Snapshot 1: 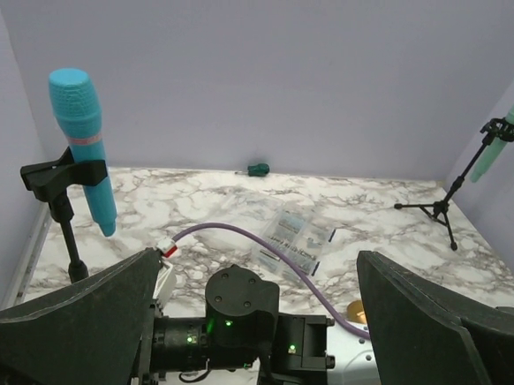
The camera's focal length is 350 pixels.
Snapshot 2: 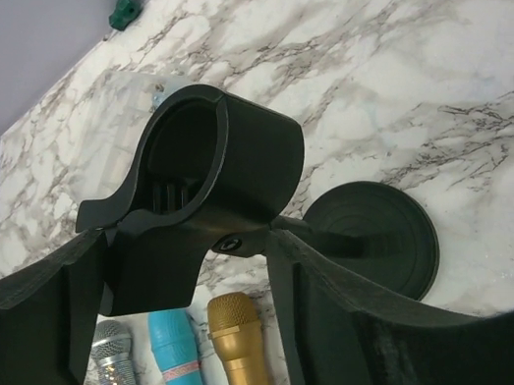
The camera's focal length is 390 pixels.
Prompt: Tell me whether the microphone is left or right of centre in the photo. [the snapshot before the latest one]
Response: left

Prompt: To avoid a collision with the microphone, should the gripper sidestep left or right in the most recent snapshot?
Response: right

